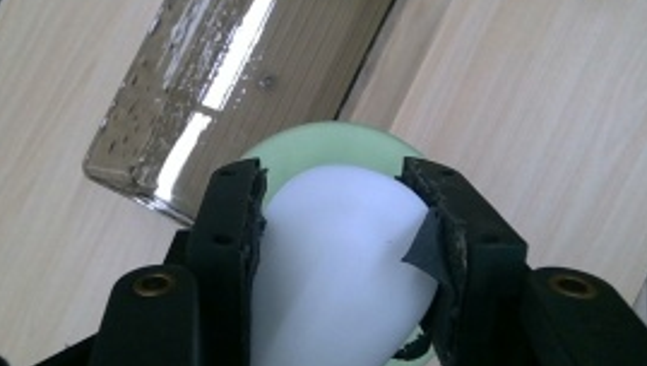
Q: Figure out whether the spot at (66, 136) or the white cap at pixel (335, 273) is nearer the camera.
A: white cap at pixel (335, 273)
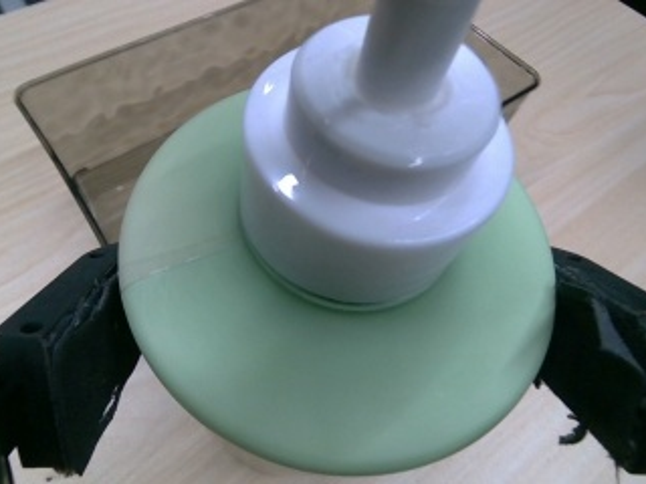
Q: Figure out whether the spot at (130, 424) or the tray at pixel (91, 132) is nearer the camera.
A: spot at (130, 424)
